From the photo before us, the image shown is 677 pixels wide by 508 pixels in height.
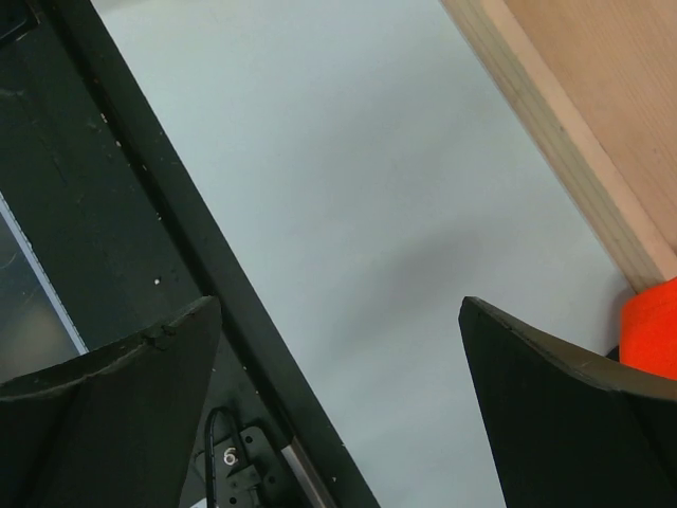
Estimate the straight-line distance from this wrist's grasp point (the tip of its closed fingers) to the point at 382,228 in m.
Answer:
0.217

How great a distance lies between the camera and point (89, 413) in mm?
73

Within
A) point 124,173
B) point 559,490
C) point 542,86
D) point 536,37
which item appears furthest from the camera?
point 124,173

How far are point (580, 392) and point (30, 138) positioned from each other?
468mm

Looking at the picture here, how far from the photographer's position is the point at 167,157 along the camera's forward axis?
1.254ft

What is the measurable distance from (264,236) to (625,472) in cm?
32.7

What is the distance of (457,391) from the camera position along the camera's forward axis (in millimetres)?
357

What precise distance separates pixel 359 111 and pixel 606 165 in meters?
0.198

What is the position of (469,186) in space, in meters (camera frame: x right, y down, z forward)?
(0.108, -0.060, 0.354)

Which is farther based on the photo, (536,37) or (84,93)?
(84,93)

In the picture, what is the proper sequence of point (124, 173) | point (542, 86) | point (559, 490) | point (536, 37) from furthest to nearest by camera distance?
point (124, 173) → point (536, 37) → point (542, 86) → point (559, 490)

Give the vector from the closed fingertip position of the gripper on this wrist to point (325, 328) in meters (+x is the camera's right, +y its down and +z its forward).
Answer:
(-0.015, 0.046, 0.215)

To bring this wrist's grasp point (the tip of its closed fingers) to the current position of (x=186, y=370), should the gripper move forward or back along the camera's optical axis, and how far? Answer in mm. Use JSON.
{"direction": "back", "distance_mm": 32}

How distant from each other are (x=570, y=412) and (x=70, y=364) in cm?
10.2

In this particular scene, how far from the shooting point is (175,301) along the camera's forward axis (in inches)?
14.61

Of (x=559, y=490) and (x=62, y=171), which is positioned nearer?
(x=559, y=490)

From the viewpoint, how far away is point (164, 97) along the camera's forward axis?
37.2cm

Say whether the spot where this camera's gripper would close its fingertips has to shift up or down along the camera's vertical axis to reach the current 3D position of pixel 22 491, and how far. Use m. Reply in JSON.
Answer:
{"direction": "down", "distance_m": 0.019}

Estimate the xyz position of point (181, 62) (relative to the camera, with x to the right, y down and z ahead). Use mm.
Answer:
(-146, -175, 370)

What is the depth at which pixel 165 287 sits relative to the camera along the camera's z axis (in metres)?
0.371

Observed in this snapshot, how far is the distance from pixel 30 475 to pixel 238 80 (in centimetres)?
36.2

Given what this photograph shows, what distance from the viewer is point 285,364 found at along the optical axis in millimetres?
373

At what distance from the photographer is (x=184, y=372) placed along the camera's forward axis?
11.6cm

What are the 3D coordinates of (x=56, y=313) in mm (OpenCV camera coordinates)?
(-264, 52, 376)

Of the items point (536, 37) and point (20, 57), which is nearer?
point (536, 37)

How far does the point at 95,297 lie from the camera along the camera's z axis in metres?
0.374

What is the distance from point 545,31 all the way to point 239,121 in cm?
27.2
